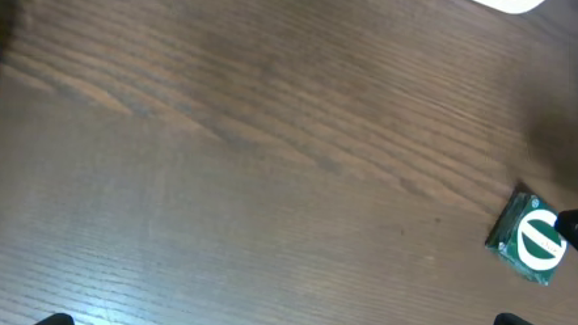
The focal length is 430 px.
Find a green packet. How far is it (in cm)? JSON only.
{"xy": [524, 240], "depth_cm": 39.2}
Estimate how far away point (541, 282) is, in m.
0.404
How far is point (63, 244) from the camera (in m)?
0.328
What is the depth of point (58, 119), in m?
0.330
